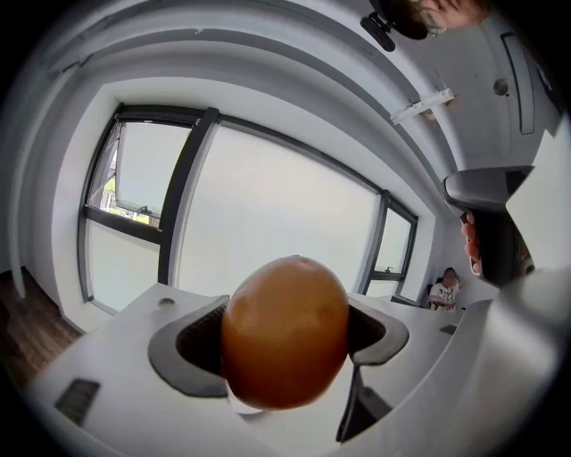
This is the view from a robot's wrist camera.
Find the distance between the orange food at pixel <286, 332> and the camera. 5.5 cm
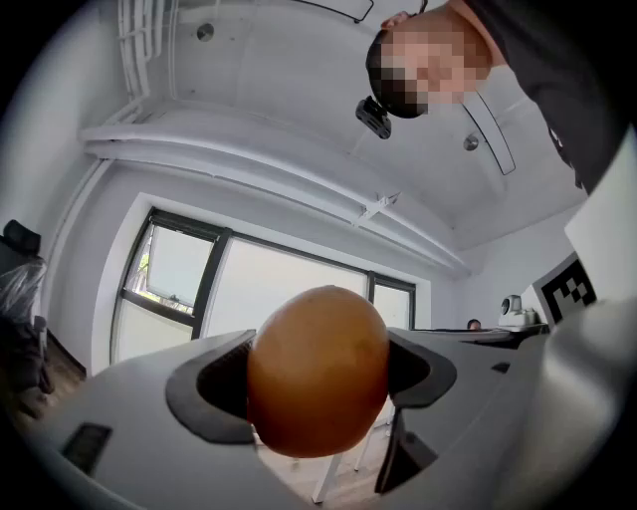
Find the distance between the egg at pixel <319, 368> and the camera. 6.0 cm
